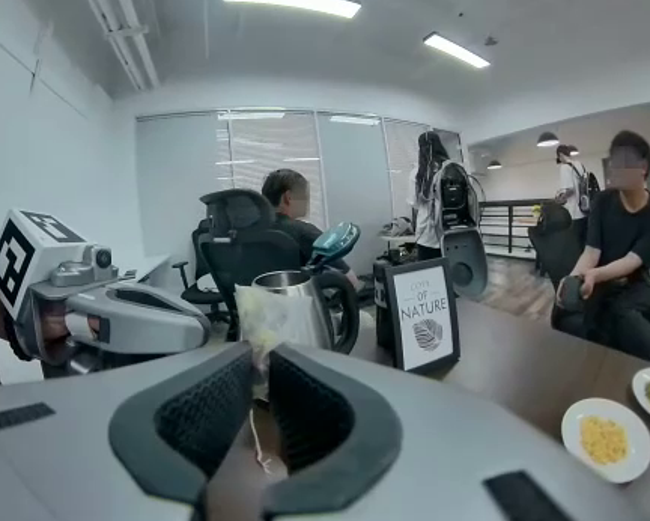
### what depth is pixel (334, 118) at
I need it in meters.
About 2.782 m

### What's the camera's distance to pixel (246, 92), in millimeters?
About 2219 mm

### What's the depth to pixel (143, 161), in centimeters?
About 186.5 cm

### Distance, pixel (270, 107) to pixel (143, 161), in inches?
About 65.9 in

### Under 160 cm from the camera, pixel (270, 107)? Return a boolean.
False

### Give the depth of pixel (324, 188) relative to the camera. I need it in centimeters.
About 284.1 cm

